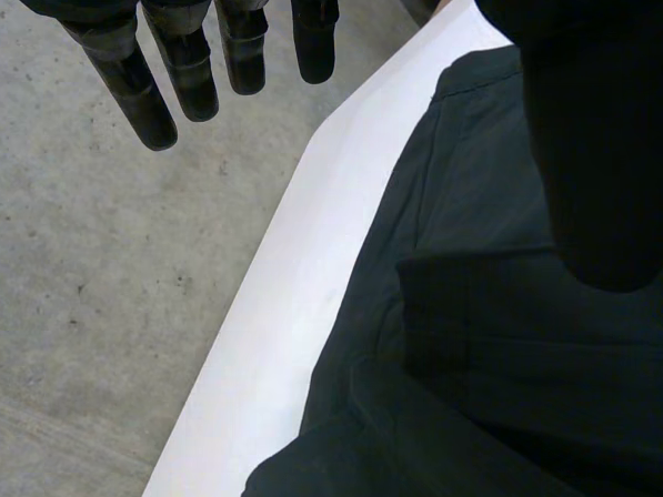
z offset the surface at (60, 341) from the shorts at (505, 342) (centimeters) = 29.9
camera range to the surface at (114, 348) (centimeters) = 48.6
depth of the surface at (338, 178) (centimeters) = 54.3
more remote of the surface at (124, 465) and the surface at (350, 151) = surface at (350, 151)
line length the surface at (350, 151) to the shorts at (505, 342) (centimeters) = 44.7
